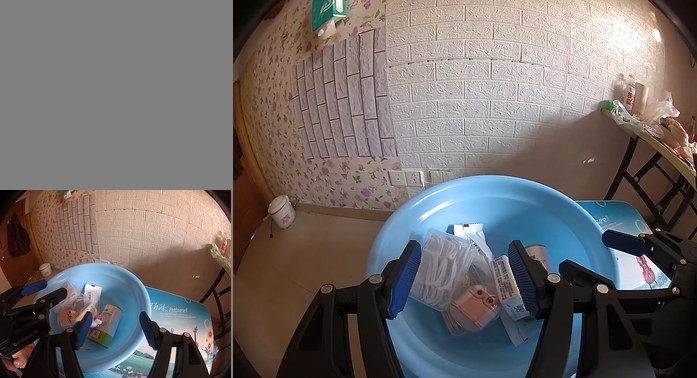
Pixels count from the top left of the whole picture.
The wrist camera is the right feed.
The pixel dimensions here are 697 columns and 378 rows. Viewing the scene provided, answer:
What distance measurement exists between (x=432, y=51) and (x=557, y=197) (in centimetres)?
62.2

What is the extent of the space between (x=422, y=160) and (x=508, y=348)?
75.0cm

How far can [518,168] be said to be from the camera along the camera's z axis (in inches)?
30.30

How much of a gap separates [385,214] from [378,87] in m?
0.730

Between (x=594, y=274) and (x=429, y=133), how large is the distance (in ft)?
2.344

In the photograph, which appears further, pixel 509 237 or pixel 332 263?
pixel 332 263

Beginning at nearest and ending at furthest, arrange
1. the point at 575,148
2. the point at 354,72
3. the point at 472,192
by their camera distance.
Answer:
the point at 472,192 → the point at 354,72 → the point at 575,148

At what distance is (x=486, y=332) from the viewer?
0.527ft

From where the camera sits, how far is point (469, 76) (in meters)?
0.536

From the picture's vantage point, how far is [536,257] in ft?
0.645

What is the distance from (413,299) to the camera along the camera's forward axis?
0.519 ft

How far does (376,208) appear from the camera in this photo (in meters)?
0.997

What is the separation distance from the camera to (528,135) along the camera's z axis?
670 mm

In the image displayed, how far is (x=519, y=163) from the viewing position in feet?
2.472

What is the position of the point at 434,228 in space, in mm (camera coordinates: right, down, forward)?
(-40, 41, 231)

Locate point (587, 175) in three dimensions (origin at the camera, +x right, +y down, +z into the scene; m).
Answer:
(0.632, -0.113, 0.756)

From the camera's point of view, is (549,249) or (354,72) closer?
(549,249)
